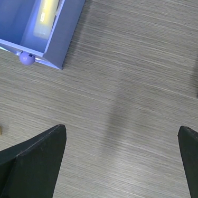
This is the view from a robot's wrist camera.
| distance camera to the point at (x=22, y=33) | 12.5 inches |
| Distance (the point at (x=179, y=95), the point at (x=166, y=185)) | 5.1 inches |
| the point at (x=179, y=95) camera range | 11.1 inches |
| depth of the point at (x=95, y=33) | 12.2 inches |
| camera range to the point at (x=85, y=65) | 12.2 inches |
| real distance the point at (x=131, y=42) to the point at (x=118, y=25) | 1.3 inches |
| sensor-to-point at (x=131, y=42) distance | 11.8 inches |
